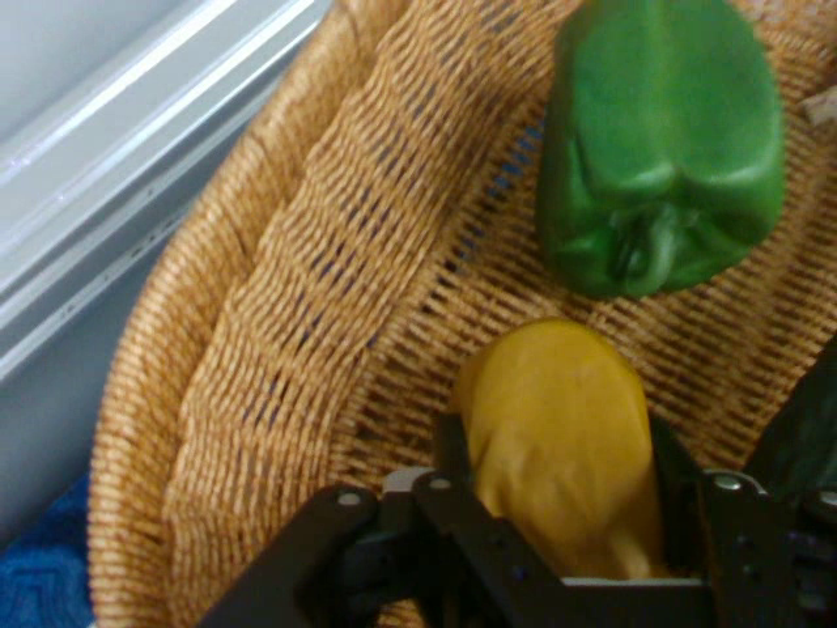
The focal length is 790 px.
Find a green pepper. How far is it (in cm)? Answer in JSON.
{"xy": [661, 138], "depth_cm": 22.0}
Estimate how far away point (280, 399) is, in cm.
23.8
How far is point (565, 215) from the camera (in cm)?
23.4
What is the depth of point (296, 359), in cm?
24.3
